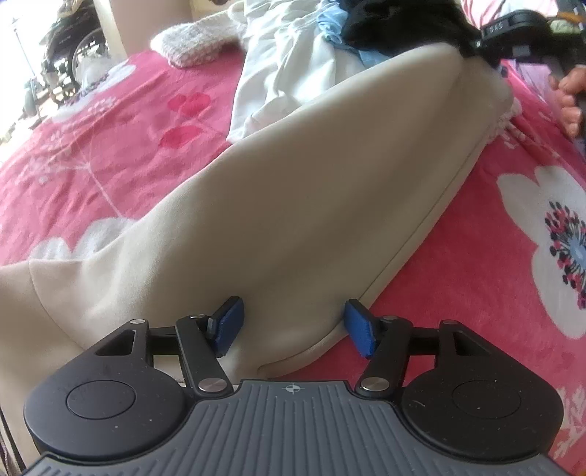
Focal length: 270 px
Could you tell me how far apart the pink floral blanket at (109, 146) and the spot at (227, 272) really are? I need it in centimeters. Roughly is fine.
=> Roughly 26 cm in a straight line.
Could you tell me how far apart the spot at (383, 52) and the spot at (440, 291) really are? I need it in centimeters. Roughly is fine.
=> Roughly 24 cm in a straight line.
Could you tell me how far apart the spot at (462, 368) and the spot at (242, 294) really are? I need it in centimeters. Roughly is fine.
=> Roughly 10 cm in a straight line.
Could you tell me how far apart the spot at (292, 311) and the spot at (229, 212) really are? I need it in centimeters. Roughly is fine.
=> Roughly 6 cm in a straight line.
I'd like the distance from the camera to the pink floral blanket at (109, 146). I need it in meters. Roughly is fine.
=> It's 0.25 m away.
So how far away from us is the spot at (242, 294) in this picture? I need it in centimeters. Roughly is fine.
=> It's 13 cm away.
